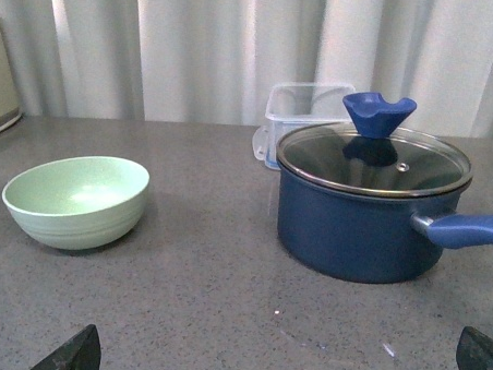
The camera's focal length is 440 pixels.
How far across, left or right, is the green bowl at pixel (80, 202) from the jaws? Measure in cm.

17.9 centimetres to the left

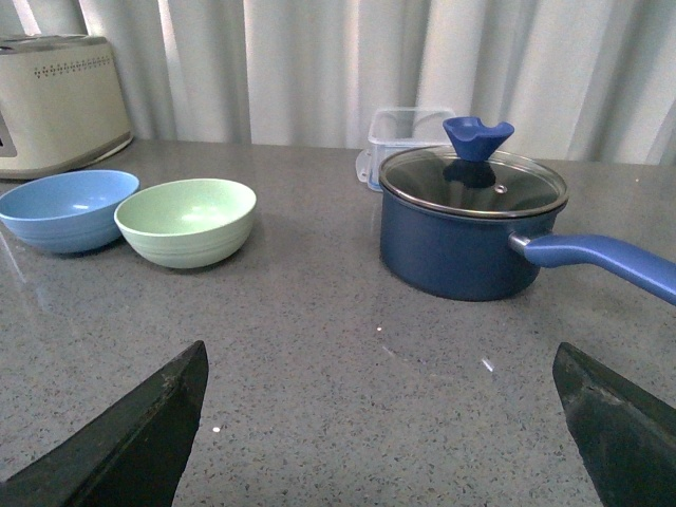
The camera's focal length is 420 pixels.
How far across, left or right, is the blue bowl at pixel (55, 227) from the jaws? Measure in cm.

27.9 centimetres to the left

